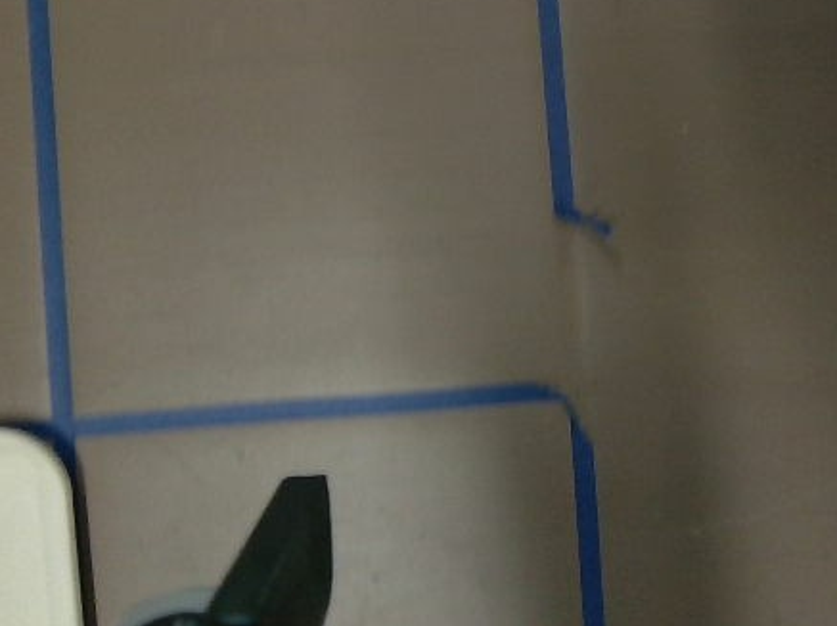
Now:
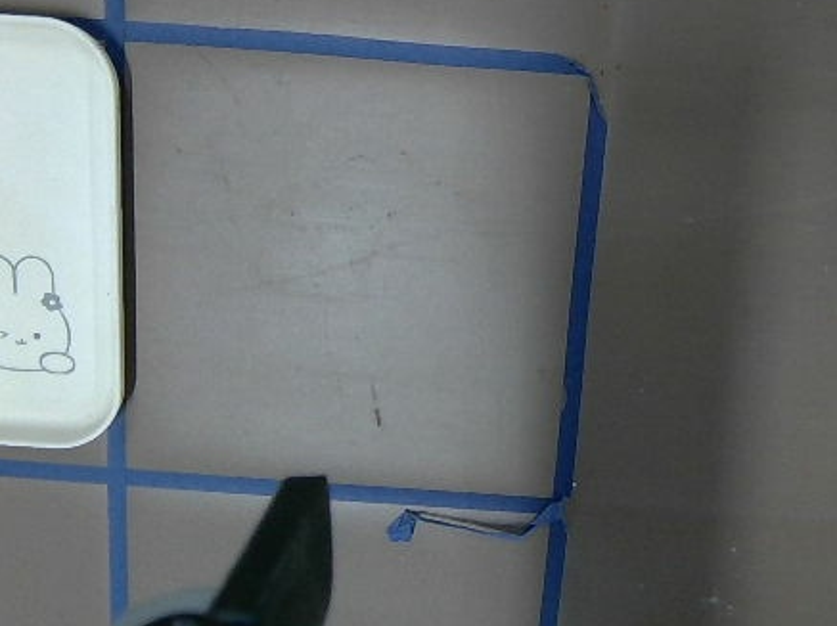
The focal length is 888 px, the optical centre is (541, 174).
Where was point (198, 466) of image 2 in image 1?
out of view
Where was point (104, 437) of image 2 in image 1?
out of view
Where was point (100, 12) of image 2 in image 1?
[47, 412]
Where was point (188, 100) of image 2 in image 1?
[146, 491]
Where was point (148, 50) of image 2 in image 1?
[100, 445]
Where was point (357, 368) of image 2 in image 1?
out of view
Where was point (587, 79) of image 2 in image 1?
[563, 402]
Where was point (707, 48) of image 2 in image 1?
[679, 353]
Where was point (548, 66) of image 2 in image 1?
[520, 396]
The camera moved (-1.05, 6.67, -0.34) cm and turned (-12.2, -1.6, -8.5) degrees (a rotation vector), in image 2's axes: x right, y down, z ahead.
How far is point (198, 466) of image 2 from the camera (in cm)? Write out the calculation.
Same point in image 1: out of view, so can't triangulate
Depth by eye ≈ 48.0 cm
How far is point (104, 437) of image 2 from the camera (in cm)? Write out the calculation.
Same point in image 1: out of view, so can't triangulate
Depth by eye ≈ 47.6 cm
